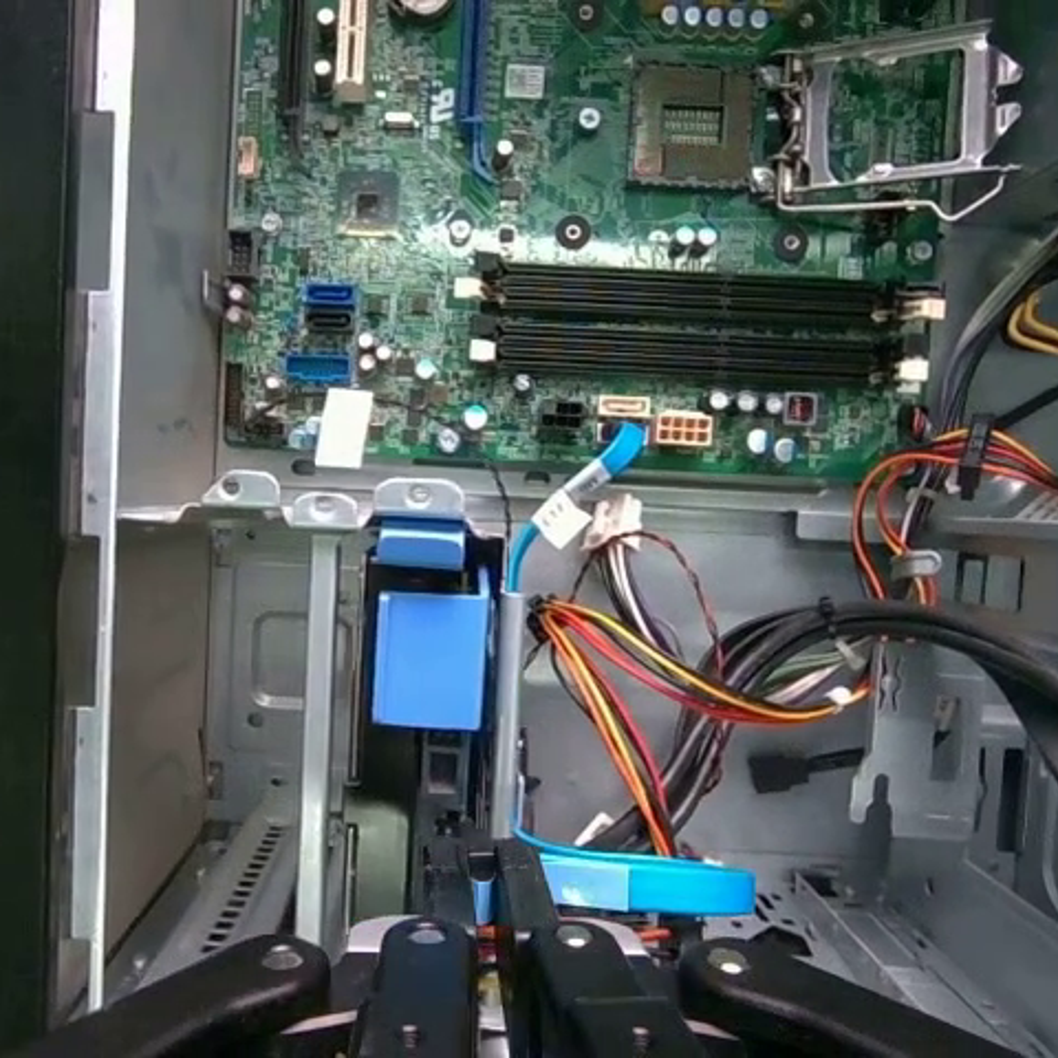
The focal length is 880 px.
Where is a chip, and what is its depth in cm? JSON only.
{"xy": [693, 111], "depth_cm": 29.5}
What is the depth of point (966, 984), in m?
0.257
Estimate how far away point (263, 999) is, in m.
0.097
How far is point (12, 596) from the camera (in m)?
0.154
